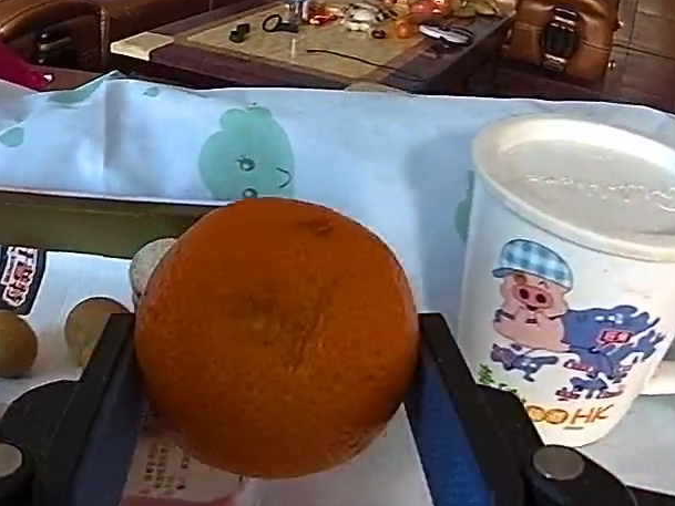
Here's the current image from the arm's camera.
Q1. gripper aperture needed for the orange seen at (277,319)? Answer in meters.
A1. 0.043 meters

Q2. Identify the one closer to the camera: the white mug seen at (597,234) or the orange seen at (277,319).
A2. the orange

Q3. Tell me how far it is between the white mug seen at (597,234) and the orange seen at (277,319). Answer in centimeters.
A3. 11.8 centimeters

